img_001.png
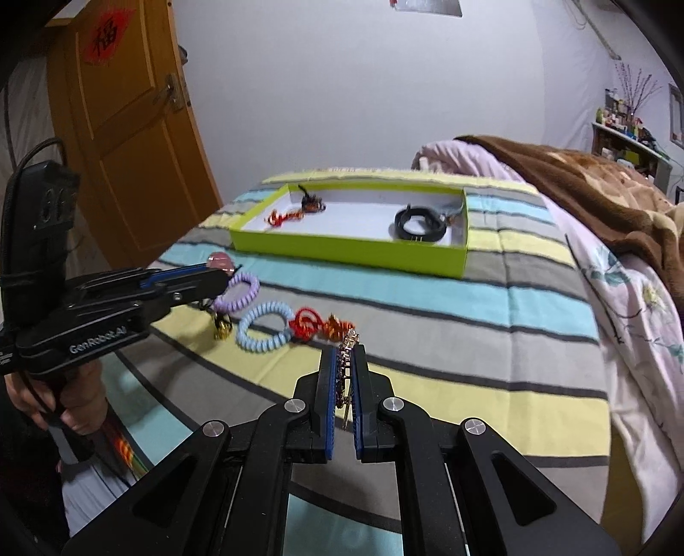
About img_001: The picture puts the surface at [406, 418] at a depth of 2.5 inches.
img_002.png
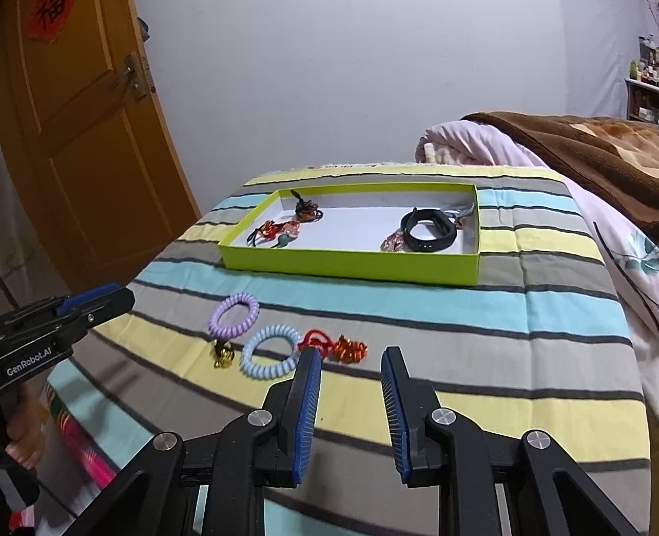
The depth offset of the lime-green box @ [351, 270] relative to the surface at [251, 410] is 3.4 inches.
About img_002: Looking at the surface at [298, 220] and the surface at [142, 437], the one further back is the surface at [298, 220].
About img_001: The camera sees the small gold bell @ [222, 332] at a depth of 8.6 inches.
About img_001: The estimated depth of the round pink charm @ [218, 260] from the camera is 6.8 inches.
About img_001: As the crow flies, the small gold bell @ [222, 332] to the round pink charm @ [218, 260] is 3.0 inches.
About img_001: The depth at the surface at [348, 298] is 9.1 inches.
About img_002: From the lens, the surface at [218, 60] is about 43.5 inches away.
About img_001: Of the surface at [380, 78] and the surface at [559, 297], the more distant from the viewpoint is the surface at [380, 78].
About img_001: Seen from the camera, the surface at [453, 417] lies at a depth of 5.4 inches.
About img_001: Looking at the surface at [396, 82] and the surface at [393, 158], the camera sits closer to the surface at [396, 82].
